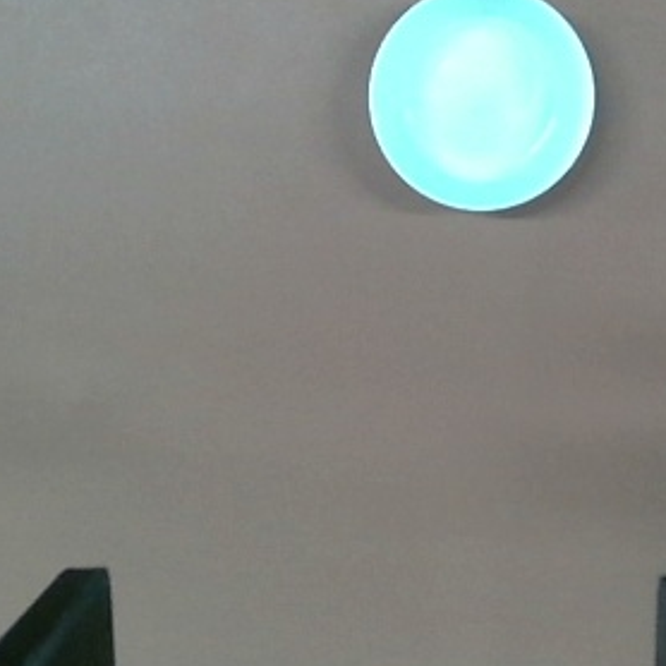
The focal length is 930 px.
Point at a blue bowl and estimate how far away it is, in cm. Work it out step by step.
Location: (485, 97)
Edge pixels: (367, 98), (595, 98)
Apparent size = 595 − 367 = 228 px
Actual size ≈ 12.5 cm
Distance from the camera = focal length × actual size / apparent size = 930 × 12.5 / 228 = 51.0 cm
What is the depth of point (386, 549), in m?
0.58
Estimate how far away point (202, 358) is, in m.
0.57
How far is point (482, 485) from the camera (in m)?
0.57
